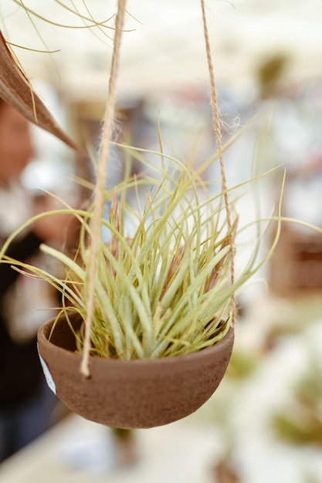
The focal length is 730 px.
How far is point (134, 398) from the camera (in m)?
0.443
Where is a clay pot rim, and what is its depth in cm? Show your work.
Position in the image: (133, 362)
Opposite edges: (42, 343), (229, 345)
Size in the image = √((229 - 42)² + (345 - 343)²) = 187 px
Real size ≈ 11.5 cm
Distance = focal length · real size / size in the image = 730 · 11.5 / 187 = 44.9 cm
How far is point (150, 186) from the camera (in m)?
0.579
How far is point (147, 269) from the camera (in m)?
0.508
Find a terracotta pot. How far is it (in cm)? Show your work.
Position in the image: (130, 381)
Opposite edges: (45, 373), (215, 389)
Size in the image = √((215 - 45)² + (389 - 373)²) = 171 px
Real size ≈ 10.6 cm
Distance = focal length · real size / size in the image = 730 · 10.6 / 171 = 45.3 cm
